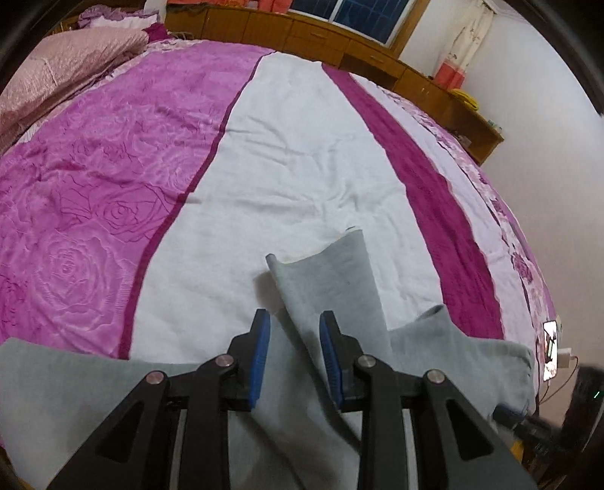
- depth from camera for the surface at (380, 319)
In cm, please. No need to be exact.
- 15 cm.
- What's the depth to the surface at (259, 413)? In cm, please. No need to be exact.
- 11 cm.
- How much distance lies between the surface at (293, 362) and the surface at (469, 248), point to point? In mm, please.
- 352 mm.
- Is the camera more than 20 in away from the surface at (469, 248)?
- No.
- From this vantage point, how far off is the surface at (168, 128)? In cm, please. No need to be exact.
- 25 cm.
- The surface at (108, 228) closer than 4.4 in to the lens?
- No.
